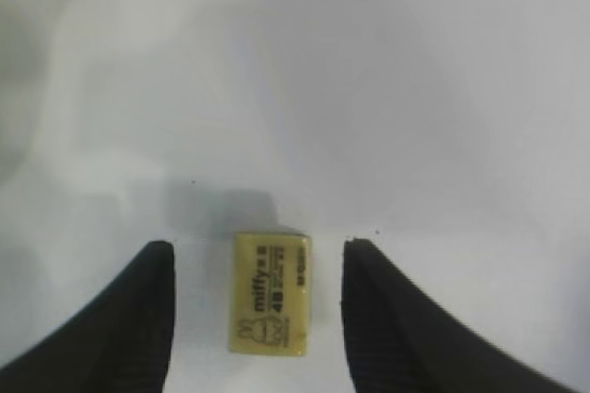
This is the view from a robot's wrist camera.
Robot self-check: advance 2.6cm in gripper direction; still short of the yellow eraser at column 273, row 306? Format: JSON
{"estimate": false}
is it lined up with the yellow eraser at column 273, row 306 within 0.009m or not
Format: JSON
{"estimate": false}
